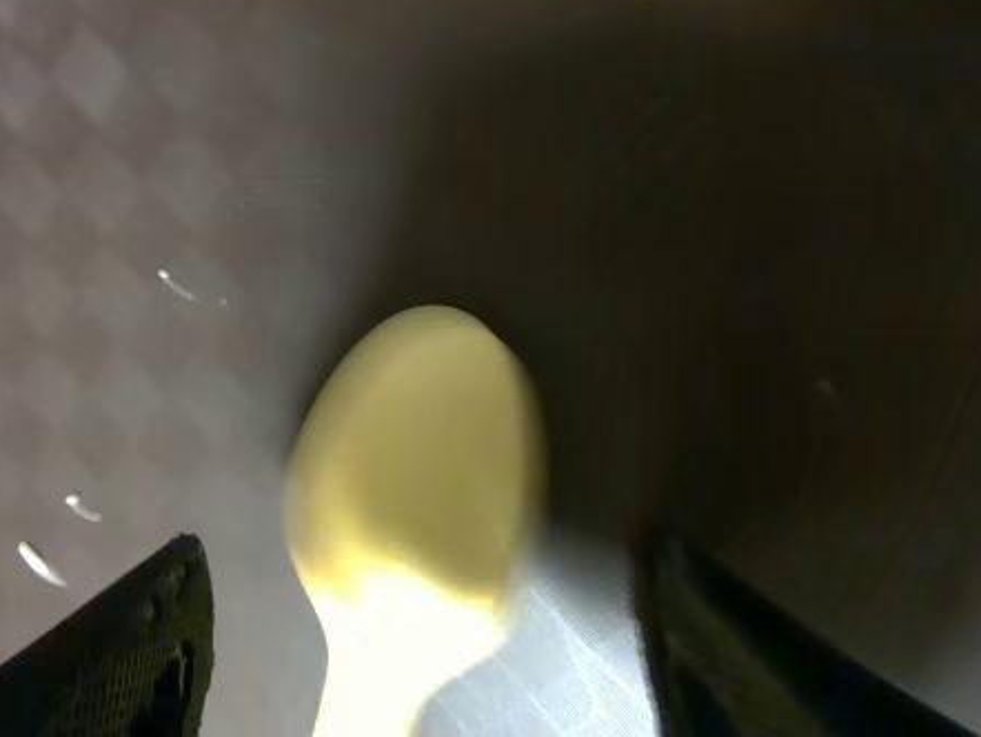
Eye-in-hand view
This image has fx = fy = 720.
Can you tell me how I should move the hand, sideways, vertically and forward or back, to get to the pale yellow spoon?
Right 0.0 centimeters, then up 1.2 centimeters, then forward 0.9 centimeters
